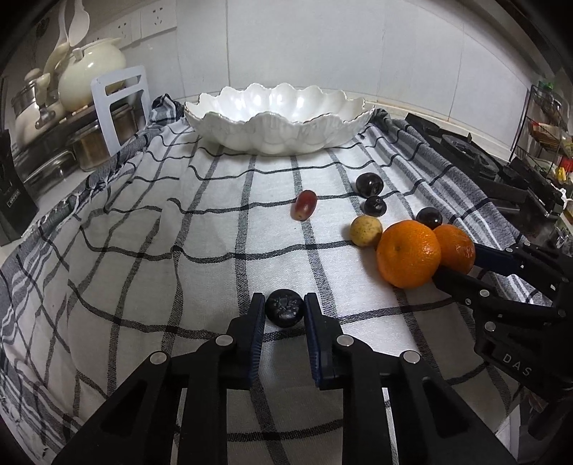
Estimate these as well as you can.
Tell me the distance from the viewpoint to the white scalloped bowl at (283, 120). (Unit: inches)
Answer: 7.4
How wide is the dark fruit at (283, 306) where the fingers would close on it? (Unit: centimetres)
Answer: 2.2
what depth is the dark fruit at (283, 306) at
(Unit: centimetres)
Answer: 11.6
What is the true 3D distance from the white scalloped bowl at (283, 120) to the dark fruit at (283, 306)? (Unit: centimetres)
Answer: 16.9
